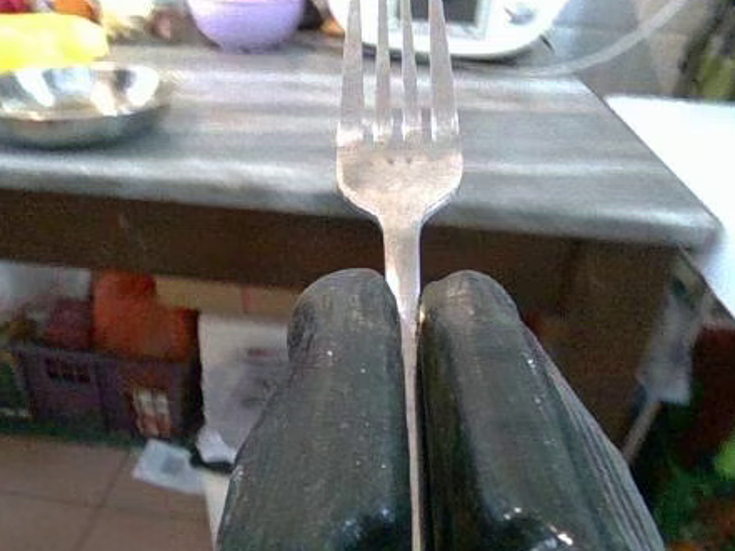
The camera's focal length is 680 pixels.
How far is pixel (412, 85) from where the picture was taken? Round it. 14 cm.
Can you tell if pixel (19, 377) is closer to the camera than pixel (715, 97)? No.
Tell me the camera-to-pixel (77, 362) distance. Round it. 111 cm.
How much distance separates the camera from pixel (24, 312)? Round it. 115 cm.
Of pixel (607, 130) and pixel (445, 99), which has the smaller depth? Pixel (445, 99).
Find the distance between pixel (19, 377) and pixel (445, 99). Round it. 120 cm.
